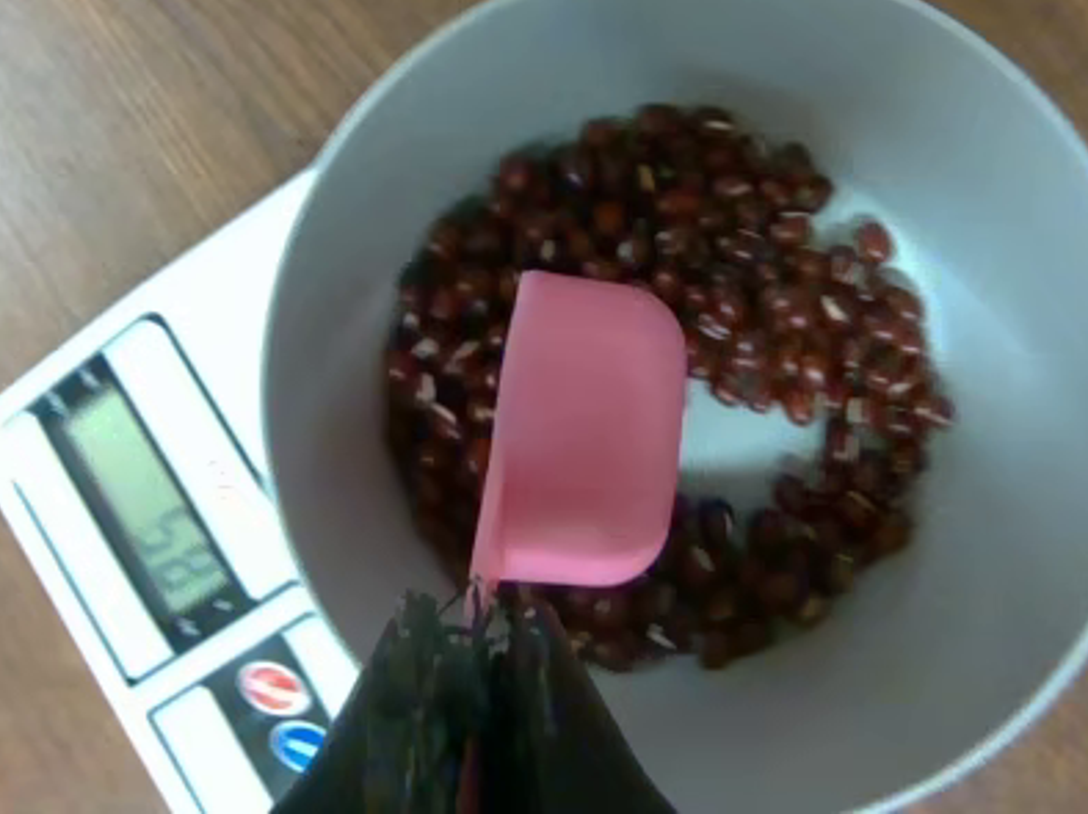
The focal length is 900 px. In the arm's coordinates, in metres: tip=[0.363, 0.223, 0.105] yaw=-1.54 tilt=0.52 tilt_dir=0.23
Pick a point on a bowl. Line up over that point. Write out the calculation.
Bowl: at (882, 702)
Going straight down, the gripper lands at: (548, 507)
Offset right in the picture ≈ 0.052 m
Offset up in the picture ≈ -0.019 m
Picture right, in the arm's axes = (cos(yaw), sin(yaw)) = (cos(-1.54), sin(-1.54)) = (0.031, -1.000)
Picture up, in the arm's axes = (-sin(yaw), cos(yaw)) = (1.000, 0.031)
Move = offset right × picture right + offset up × picture up = 0.052 × (0.031, -1.000) + (-0.019) × (1.000, 0.031) = (-0.017, -0.053) m
Target = tip + move = (0.363, 0.223) + (-0.017, -0.053) = (0.346, 0.170) m
Distance to move = √((-0.017)² + (-0.053)²) = 0.056 m
Lined up before moving (within 0.02 m)? 0.056 ≥ 0.02, so no
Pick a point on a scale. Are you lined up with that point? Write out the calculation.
Scale: at (117, 442)
Going straight down, the gripper lands at: (548, 507)
Offset right in the picture ≈ -0.096 m
Offset up in the picture ≈ 0.014 m
Picture right, in the arm's axes = (cos(yaw), sin(yaw)) = (cos(-1.54), sin(-1.54)) = (0.031, -1.000)
Picture up, in the arm's axes = (-sin(yaw), cos(yaw)) = (1.000, 0.031)
Move = offset right × picture right + offset up × picture up = -0.096 × (0.031, -1.000) + 0.014 × (1.000, 0.031) = (0.011, 0.096) m
Target = tip + move = (0.363, 0.223) + (0.011, 0.096) = (0.374, 0.319) m
Distance to move = √(0.011² + 0.096²) = 0.097 m
Lined up (within 0.02 m)? 0.097 ≥ 0.02, so no
